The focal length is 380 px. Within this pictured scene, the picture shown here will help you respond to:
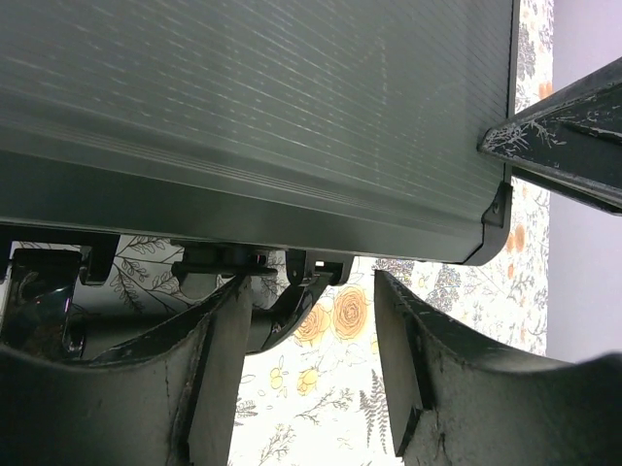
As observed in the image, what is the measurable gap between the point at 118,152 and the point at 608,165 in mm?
186

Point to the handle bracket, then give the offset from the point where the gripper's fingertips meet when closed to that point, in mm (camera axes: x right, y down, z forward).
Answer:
[286,306], offset (-15, 19, 57)

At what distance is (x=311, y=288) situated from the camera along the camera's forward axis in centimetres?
19.8

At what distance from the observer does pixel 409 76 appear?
14.7cm

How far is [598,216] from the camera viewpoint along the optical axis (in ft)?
2.026

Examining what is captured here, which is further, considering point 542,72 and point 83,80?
point 542,72

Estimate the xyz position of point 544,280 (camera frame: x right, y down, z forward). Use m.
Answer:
(0.369, 0.074, 0.612)

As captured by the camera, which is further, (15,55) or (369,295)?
(369,295)

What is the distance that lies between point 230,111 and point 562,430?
8.7 centimetres

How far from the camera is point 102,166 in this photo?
7.4 cm

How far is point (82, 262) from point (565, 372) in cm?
13.2

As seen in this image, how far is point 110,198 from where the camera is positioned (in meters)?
0.079

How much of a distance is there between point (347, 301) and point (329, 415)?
0.080 m

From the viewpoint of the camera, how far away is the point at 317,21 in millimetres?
112

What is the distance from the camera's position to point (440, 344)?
8.0 cm

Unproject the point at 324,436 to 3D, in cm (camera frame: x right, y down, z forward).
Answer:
(0.5, 14.0, 26.1)

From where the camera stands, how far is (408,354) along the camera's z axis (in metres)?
0.097

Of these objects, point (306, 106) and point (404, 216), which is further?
point (404, 216)
